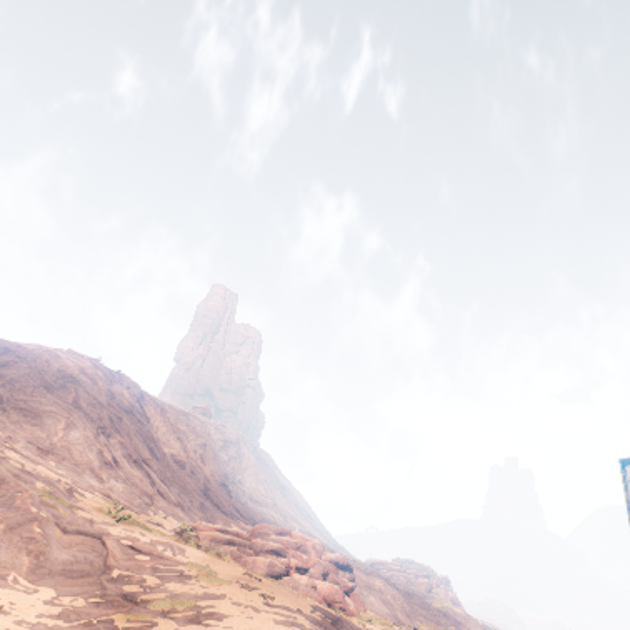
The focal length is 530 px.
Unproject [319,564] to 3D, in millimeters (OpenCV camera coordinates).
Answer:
(321, 15833, 31823)

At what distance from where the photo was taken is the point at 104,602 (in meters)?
16.5

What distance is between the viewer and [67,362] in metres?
46.0

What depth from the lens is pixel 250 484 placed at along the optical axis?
7189 cm

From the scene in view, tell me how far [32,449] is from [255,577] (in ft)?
57.4

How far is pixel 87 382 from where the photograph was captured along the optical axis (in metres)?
44.7

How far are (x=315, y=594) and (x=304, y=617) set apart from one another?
12.1 meters

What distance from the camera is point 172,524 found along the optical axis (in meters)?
30.9

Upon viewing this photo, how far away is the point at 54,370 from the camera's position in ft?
142

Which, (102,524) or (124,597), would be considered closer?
(124,597)

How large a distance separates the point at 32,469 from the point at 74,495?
226 cm

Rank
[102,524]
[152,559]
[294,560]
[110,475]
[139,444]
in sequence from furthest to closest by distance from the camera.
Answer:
[139,444], [110,475], [294,560], [102,524], [152,559]

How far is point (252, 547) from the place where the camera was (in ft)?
99.7

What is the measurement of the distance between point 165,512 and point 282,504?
141 feet

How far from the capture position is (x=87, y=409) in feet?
134

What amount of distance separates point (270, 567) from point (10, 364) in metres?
25.0

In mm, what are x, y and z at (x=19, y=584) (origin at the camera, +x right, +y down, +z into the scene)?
(-9200, 8623, 17008)

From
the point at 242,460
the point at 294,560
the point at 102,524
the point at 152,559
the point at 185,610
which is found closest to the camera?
the point at 185,610

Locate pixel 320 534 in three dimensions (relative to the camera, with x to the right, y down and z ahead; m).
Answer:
(1.05, 33.06, 75.93)

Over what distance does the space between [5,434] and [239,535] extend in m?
14.4

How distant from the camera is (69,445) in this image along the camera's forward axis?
1365 inches

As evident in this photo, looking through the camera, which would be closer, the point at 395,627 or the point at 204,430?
the point at 395,627

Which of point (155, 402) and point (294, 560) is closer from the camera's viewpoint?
point (294, 560)
